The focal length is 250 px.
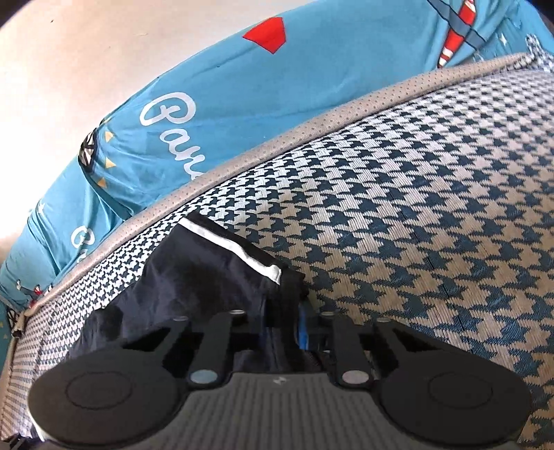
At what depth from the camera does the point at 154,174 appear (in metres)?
0.343

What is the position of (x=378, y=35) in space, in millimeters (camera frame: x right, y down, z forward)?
(138, -280, 251)

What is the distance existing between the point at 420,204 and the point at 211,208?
0.719 ft

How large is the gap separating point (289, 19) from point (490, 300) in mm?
372

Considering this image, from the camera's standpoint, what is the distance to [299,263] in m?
0.188

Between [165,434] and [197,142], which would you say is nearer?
[165,434]

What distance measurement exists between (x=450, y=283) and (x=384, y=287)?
0.138ft

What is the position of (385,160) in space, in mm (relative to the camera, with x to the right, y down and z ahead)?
(97, -72, 213)

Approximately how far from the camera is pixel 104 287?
31.1 centimetres

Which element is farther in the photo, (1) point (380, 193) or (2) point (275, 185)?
(2) point (275, 185)

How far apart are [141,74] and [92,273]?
36.0 cm

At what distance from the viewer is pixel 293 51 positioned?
0.270 m

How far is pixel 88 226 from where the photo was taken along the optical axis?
1.258ft

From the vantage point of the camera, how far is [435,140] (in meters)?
0.199

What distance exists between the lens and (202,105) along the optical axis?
0.302 metres

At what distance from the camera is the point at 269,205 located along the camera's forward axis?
24.6 centimetres

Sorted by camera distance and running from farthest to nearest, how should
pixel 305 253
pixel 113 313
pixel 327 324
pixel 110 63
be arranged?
pixel 110 63
pixel 113 313
pixel 305 253
pixel 327 324

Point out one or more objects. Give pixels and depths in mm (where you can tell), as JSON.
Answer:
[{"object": "white-trimmed hem", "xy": [229, 248], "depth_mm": 191}, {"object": "pale wall", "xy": [87, 52]}, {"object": "grey dotted piping band", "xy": [316, 126]}]
